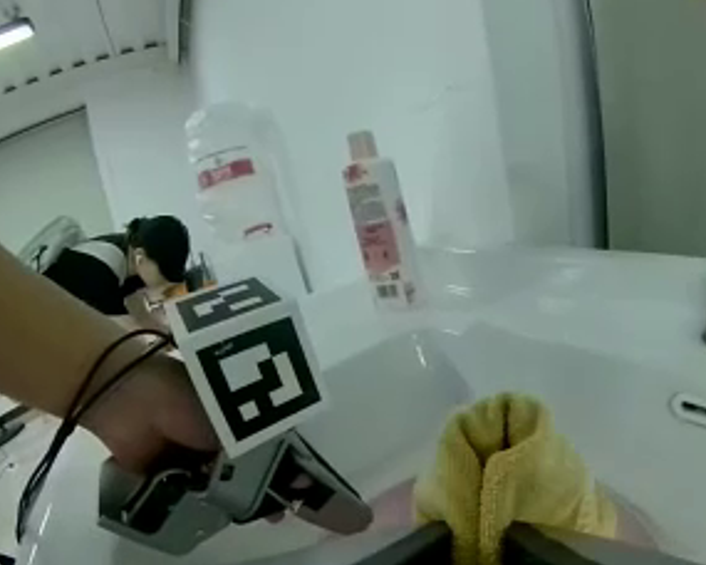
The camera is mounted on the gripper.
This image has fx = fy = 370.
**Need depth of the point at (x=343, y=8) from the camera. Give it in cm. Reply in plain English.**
From the lens, the point at (x=343, y=8) is about 63.8 centimeters away.

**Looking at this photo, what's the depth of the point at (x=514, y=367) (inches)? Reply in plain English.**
The distance between the lens and the point at (x=514, y=367) is 11.4 inches.

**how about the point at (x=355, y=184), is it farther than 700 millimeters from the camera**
no

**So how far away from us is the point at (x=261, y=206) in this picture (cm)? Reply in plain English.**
From where the picture was taken, the point at (x=261, y=206) is about 138.7 centimeters away.

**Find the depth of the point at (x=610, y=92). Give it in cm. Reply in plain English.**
Along the camera's viewing axis, the point at (x=610, y=92) is 37.4 centimeters out.

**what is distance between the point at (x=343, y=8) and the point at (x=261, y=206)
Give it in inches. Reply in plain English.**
The estimated distance from the point at (x=261, y=206) to the point at (x=343, y=8) is 32.7 inches.

